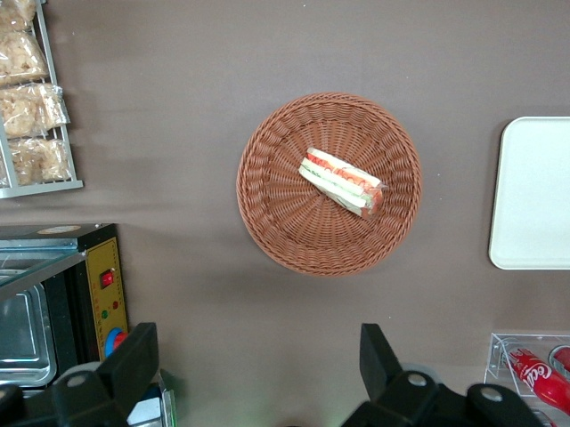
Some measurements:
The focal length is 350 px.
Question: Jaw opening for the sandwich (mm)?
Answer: 61

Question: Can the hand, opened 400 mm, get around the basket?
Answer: yes

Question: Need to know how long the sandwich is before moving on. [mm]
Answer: 148

